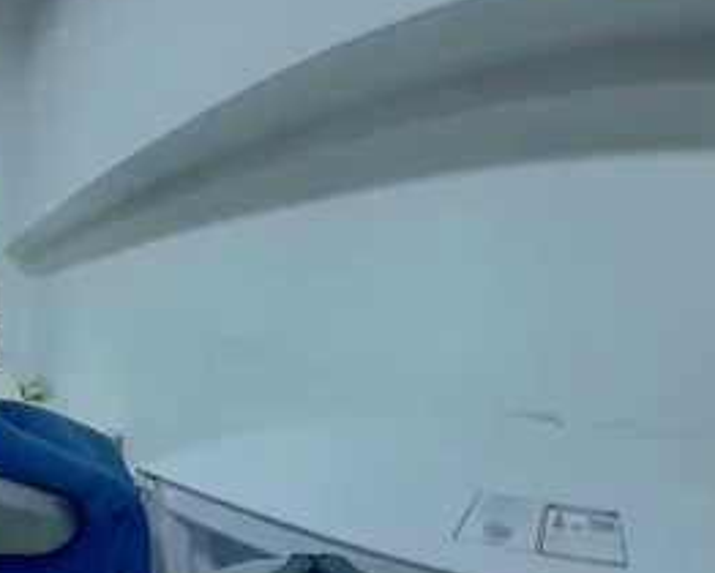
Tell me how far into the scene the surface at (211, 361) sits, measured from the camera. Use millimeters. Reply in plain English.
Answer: The depth of the surface at (211, 361) is 903 mm.
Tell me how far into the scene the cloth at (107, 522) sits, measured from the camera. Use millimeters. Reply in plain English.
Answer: The depth of the cloth at (107, 522) is 141 mm.
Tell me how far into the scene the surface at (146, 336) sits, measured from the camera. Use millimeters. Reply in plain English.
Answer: The depth of the surface at (146, 336) is 1071 mm.
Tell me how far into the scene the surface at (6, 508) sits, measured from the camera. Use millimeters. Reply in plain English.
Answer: The depth of the surface at (6, 508) is 110 mm.
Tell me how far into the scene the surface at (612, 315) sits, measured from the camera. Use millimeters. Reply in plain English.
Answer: The depth of the surface at (612, 315) is 500 mm.
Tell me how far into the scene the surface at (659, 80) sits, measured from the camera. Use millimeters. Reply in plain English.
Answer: The depth of the surface at (659, 80) is 486 mm.
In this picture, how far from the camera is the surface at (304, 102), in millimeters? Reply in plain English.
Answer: The surface at (304, 102) lies at roughly 719 mm from the camera.
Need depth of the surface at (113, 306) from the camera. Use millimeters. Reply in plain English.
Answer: The camera is separated from the surface at (113, 306) by 1199 mm.
